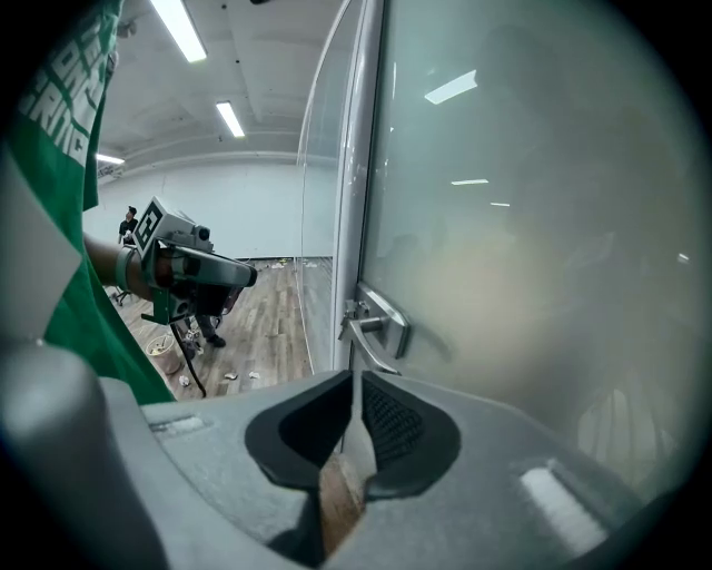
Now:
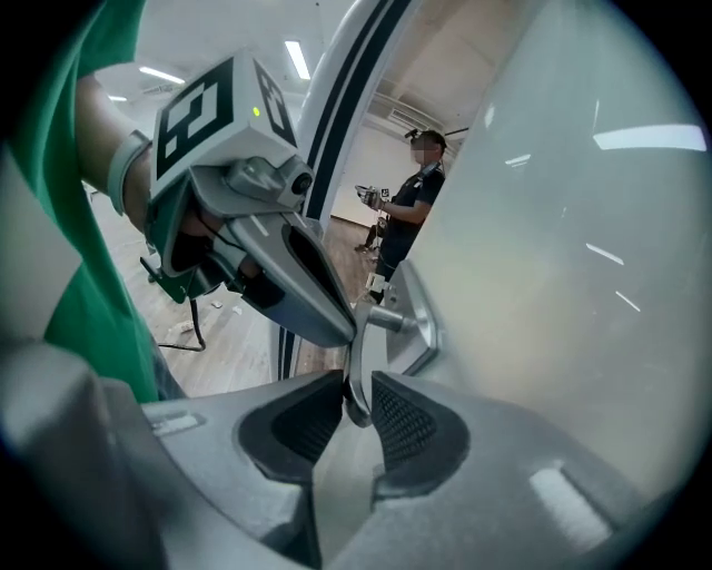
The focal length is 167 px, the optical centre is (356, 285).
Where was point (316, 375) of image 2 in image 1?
on the gripper
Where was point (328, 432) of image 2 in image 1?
on the gripper
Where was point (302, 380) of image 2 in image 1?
on the gripper
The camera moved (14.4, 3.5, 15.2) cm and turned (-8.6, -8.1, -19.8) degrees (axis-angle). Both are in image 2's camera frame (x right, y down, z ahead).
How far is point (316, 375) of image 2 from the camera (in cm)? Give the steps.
In image 1: it moves with the camera, so can't triangulate
Estimated depth ≈ 7.8 cm
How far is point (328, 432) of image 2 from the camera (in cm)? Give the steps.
In image 1: it moves with the camera, so can't triangulate
Estimated depth ≈ 6.6 cm
